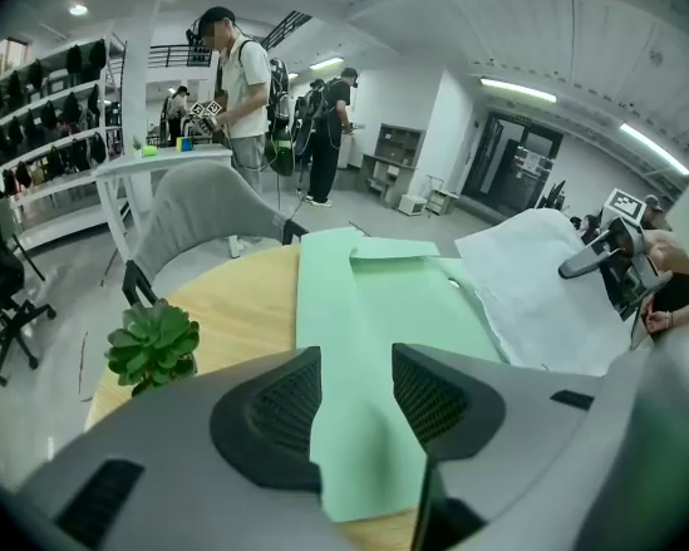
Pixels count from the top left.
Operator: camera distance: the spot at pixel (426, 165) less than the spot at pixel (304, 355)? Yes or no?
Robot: No
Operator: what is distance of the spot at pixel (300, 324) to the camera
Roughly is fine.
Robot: About 0.2 m
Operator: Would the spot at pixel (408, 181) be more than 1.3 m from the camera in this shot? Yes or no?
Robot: Yes
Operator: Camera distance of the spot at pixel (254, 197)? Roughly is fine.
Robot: About 0.6 m
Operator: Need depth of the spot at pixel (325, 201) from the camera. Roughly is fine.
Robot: About 2.4 m
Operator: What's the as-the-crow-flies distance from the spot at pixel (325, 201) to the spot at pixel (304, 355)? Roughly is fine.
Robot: About 2.6 m
